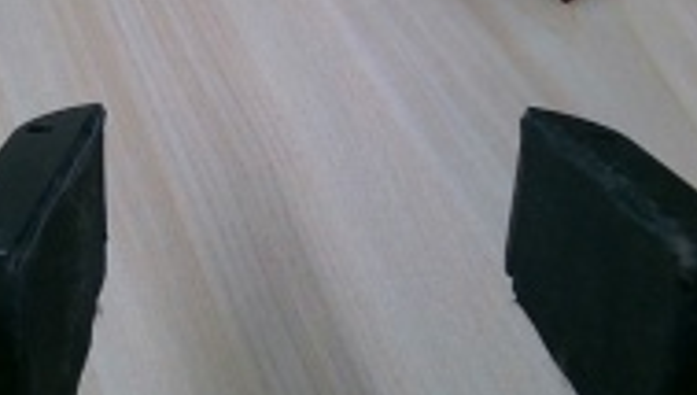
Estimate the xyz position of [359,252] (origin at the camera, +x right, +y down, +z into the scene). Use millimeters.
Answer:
(2, 11, 176)

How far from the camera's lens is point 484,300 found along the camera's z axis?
17.5 cm

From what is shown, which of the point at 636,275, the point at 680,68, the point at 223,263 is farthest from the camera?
the point at 680,68

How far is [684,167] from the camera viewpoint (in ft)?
0.627

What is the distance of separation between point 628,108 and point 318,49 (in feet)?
0.239

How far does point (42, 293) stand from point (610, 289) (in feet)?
0.185

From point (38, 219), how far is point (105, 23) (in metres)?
0.126

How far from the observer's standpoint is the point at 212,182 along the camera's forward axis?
0.178 m

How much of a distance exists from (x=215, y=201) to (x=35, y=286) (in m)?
0.103

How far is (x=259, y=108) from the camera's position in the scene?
0.608 ft

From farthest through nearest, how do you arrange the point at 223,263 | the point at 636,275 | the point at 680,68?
1. the point at 680,68
2. the point at 223,263
3. the point at 636,275

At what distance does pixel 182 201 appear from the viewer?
0.576 feet

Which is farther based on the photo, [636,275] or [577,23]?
[577,23]

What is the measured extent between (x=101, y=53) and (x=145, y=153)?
29mm

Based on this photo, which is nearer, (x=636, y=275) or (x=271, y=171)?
(x=636, y=275)

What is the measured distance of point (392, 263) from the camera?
0.176 metres

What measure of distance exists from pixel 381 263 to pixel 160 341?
0.049 m

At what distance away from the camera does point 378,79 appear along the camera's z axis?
0.628 ft

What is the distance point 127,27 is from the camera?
18.9 centimetres

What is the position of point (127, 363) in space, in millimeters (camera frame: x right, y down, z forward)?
(-45, 34, 162)

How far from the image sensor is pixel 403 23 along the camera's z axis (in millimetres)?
198

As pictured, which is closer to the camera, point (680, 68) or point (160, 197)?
point (160, 197)

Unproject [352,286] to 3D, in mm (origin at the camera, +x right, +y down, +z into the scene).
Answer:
(0, 18, 173)
